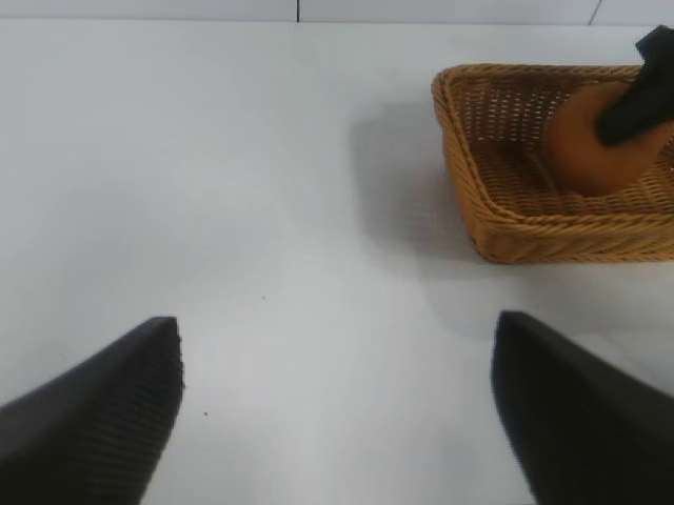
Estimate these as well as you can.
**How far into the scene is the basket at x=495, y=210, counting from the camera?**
384 mm.

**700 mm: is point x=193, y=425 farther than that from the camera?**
No.

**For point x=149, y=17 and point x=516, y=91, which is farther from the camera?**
Point x=149, y=17.

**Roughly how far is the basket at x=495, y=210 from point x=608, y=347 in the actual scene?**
146 mm.

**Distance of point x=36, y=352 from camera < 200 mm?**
No.

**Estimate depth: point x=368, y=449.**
358 mm.

